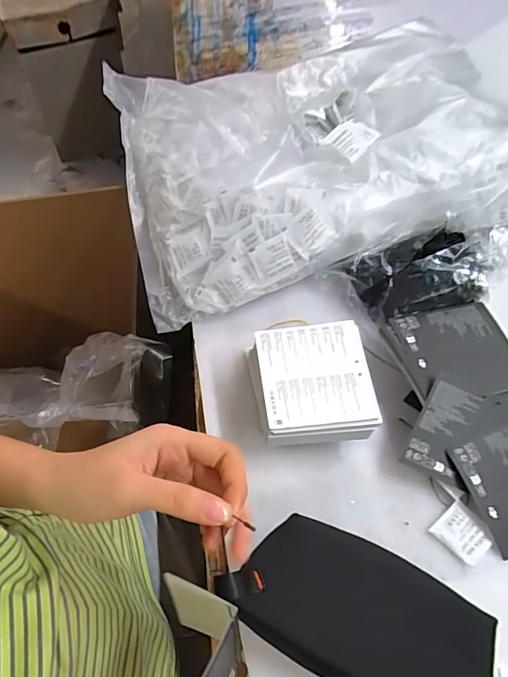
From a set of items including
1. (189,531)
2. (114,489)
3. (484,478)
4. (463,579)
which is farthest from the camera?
(189,531)

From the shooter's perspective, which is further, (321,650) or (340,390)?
(340,390)

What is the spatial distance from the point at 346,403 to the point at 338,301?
0.160m

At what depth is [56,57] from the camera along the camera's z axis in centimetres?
196.5

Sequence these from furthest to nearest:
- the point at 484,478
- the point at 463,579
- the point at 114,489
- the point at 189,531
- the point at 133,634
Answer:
the point at 189,531 → the point at 484,478 → the point at 463,579 → the point at 133,634 → the point at 114,489

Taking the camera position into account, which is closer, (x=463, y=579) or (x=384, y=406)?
(x=463, y=579)

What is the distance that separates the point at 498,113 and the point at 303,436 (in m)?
0.450

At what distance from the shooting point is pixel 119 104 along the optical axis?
62.4cm

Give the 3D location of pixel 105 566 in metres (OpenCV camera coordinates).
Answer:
(-0.130, 0.200, 0.327)

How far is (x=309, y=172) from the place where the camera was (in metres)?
0.536

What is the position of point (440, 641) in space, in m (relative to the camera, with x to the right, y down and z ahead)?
(0.129, 0.214, 0.284)

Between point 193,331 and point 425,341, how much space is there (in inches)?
9.08

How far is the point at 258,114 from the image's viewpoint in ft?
1.954

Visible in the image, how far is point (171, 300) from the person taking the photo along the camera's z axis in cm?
49.4

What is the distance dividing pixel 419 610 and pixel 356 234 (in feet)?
1.200

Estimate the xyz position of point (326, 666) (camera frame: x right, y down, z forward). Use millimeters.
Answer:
(49, 219, 255)

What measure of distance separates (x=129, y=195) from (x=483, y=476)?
47.7 centimetres

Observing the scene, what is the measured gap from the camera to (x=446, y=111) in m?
0.596

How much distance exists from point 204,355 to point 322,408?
0.152m

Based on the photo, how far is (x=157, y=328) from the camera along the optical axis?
0.477 meters

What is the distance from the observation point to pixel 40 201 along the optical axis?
0.912 meters

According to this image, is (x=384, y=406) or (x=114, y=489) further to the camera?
(x=384, y=406)

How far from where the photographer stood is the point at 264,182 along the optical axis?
1.663ft
